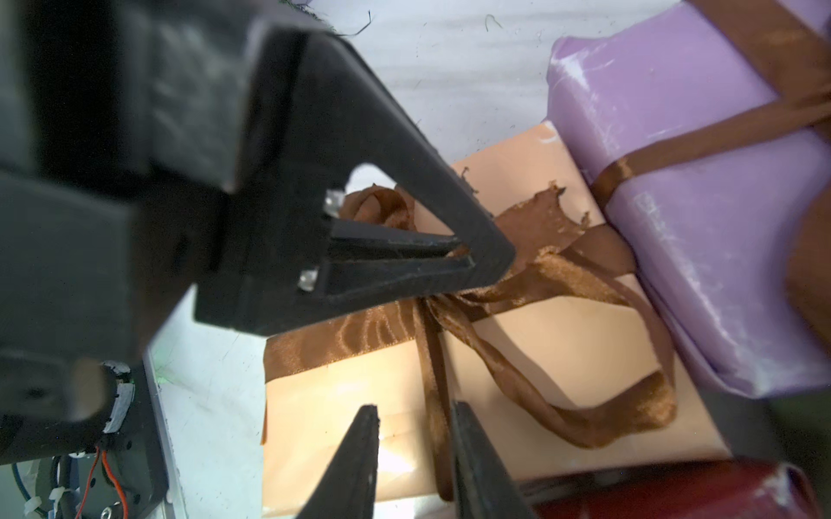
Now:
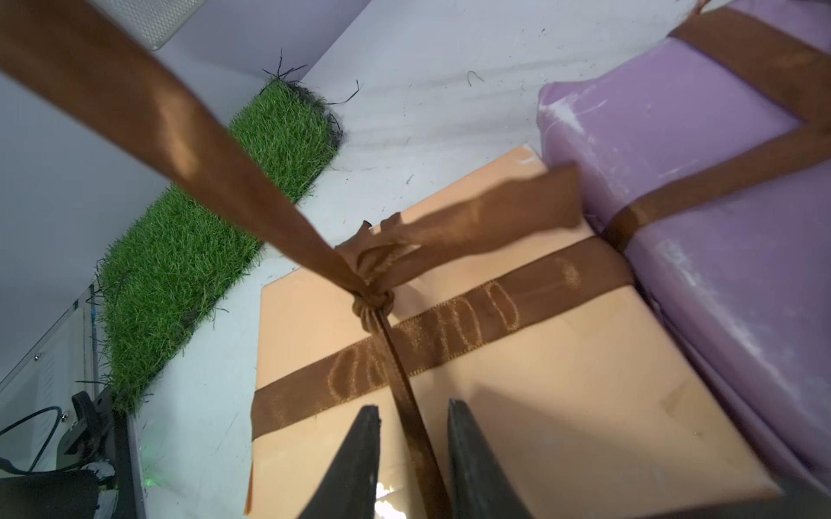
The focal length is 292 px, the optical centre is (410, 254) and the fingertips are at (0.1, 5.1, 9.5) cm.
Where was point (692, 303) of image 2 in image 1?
[654, 247]
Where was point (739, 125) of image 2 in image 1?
[724, 94]
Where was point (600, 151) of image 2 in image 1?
[601, 108]
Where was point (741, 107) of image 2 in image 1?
[729, 78]
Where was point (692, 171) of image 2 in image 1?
[677, 133]
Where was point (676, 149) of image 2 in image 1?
[667, 113]
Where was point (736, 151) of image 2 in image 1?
[718, 119]
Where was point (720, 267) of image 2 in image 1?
[685, 218]
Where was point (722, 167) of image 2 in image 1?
[703, 132]
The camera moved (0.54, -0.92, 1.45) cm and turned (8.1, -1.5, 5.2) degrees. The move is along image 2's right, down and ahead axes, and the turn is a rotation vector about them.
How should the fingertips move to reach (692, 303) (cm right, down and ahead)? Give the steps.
Match in image 1: (654, 247)
Lens distortion: small, but non-square pixels can throw off triangulation
Depth by eye ≈ 8.2 cm
Right of the camera = (x - centre x) * depth / focal length = (692 - 410) * 8.2 / 292 = 7.9 cm
Down from the camera = (y - centre y) * depth / focal length = (303 - 254) * 8.2 / 292 = 1.4 cm
Offset = (right, down, depth) - fingertips = (7.9, 1.4, 8.2) - (0.1, 5.1, 9.5) = (7.8, -3.7, -1.3) cm
If I closed now, would that point be between the fingertips? no
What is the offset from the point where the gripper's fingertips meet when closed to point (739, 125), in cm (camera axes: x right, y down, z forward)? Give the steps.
Match in image 1: (724, 94)
Lens distortion: small, but non-square pixels can throw off triangulation
Depth by eye ≈ 9.1 cm
Right of the camera ≈ 10.4 cm
Down from the camera ≈ -3.8 cm
Offset = (right, down, depth) - fingertips = (10.4, -3.8, 9.1) - (0.1, 5.1, 9.5) = (10.3, -8.9, -0.4) cm
If I closed now, would that point be between the fingertips? no
